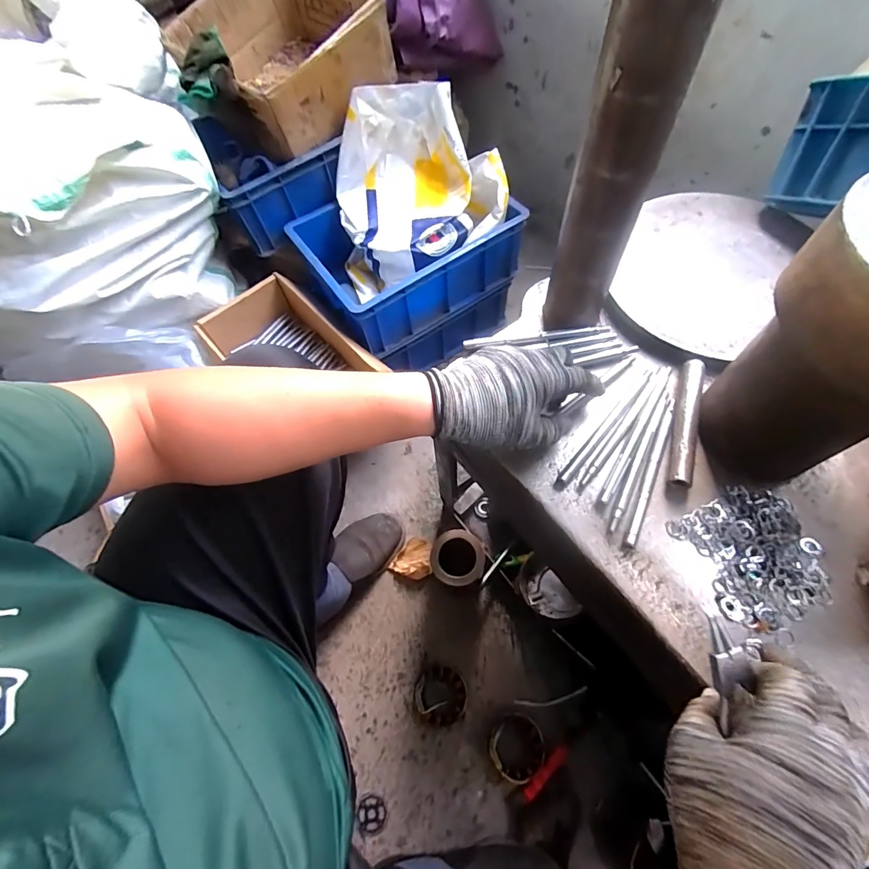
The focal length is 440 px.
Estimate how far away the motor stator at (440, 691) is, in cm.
72.3
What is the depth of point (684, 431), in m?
0.421
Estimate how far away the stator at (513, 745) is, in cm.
67.6
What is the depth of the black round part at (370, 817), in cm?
67.2
